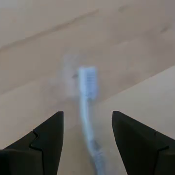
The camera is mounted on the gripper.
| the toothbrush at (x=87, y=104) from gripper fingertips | 1.6 inches |
